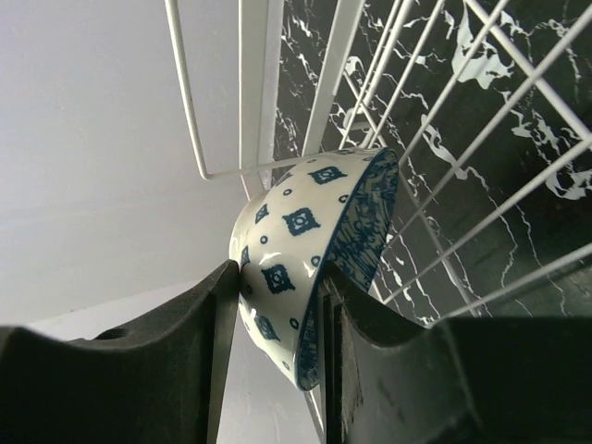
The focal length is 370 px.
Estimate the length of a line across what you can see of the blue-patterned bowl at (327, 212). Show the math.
Actual size: about 9.0 cm
Edge pixels: (255, 343), (358, 150)
Size in pixels = sqrt((358 - 255)^2 + (343 - 150)^2) = 219 px
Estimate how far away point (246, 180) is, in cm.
27.8
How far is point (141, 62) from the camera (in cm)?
44.3
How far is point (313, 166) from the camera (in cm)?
15.2
